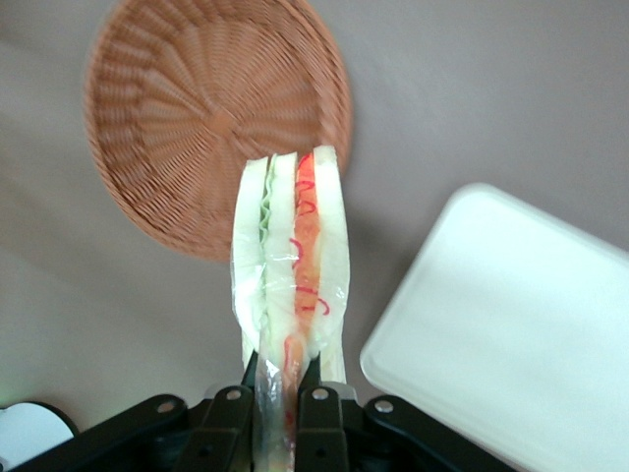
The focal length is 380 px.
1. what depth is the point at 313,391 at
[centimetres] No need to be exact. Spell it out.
twelve centimetres
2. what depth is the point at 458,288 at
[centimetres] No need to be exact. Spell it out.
forty-three centimetres
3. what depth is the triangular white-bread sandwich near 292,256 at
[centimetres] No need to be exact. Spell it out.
sixteen centimetres
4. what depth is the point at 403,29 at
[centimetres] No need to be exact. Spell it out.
thirty-eight centimetres
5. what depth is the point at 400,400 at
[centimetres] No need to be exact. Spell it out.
eleven centimetres
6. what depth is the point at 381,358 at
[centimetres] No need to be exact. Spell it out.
forty-seven centimetres
